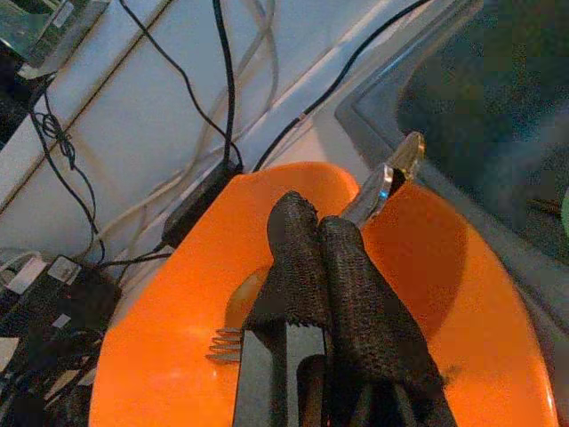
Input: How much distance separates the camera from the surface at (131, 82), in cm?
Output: 41.4 centimeters
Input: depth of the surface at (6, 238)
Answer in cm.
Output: 53.2 centimeters
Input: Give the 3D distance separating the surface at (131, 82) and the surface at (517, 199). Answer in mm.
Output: 439 millimeters
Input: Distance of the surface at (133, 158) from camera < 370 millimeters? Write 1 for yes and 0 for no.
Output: 0
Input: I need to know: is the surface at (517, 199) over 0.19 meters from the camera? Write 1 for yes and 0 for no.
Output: 1
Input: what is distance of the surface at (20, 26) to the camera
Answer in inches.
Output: 13.8 inches
